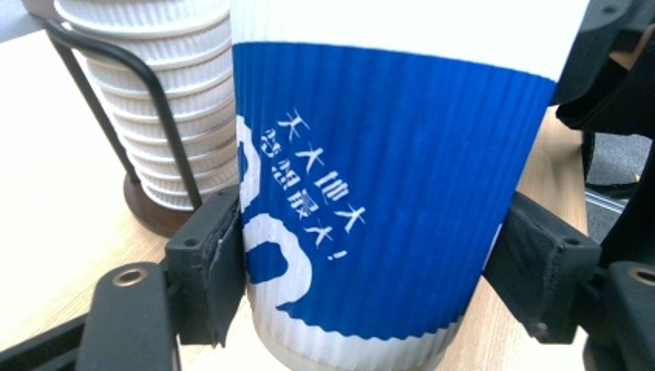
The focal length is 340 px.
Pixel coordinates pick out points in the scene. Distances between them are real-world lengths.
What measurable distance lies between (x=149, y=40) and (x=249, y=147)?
0.369ft

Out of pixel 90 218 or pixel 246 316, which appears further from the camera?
pixel 90 218

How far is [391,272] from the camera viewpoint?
0.063 metres

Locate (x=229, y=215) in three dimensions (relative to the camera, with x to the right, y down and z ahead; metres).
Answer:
(-0.024, 0.007, 0.082)

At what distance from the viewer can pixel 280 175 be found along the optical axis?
0.202ft

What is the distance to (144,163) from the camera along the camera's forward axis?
0.651 feet

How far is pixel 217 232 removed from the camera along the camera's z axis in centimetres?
7.4

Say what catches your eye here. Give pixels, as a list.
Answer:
- dark wire holder (116, 99)

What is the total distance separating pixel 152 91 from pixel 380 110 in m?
0.130

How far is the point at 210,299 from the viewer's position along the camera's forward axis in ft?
0.227

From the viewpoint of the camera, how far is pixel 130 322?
0.173ft

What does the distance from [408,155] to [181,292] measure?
5.2 cm

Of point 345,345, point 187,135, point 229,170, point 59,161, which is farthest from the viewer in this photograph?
point 59,161

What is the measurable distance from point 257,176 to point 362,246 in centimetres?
2.4

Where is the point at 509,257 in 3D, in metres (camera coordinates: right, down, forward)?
(0.044, 0.017, 0.081)

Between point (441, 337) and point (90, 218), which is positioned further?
point (90, 218)

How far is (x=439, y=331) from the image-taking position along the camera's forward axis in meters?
0.074

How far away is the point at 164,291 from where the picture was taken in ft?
0.198
